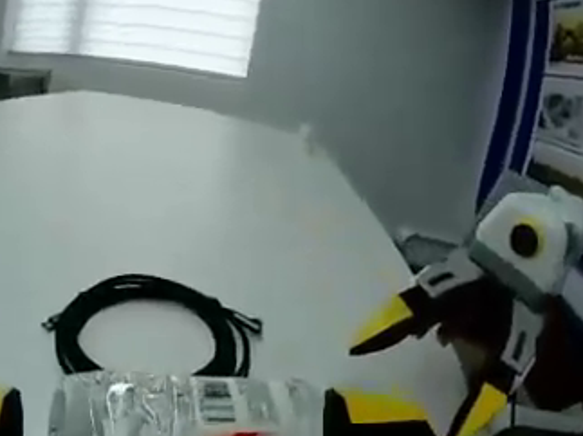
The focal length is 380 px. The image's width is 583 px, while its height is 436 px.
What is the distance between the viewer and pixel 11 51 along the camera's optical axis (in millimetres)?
1917

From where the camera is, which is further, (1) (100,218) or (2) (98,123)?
(2) (98,123)

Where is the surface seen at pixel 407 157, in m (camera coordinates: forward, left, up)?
(2.202, -0.704, 0.347)

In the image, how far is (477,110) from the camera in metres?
2.106

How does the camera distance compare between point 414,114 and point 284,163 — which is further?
point 414,114

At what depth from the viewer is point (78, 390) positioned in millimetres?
137

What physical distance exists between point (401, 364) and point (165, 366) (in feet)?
0.658

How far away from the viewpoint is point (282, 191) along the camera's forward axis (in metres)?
0.694

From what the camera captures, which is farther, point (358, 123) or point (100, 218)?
point (358, 123)

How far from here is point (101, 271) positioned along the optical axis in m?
0.308

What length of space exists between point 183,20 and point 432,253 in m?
1.810

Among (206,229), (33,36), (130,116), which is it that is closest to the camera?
(206,229)

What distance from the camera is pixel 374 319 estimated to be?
208 mm

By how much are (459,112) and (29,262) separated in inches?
91.73

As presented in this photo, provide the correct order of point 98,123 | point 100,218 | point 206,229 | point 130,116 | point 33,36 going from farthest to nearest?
point 33,36 → point 130,116 → point 98,123 → point 206,229 → point 100,218

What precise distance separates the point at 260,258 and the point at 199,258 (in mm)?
73

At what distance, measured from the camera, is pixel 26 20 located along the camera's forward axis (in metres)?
1.874

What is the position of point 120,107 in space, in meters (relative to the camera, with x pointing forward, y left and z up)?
(1.215, 0.590, 0.399)

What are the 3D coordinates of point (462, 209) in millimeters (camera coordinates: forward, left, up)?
(2303, -1125, 49)

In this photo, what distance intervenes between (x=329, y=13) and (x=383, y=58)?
1.283 ft

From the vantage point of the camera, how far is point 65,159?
1.844ft

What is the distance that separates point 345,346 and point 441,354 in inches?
4.34

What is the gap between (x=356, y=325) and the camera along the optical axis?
0.351 metres
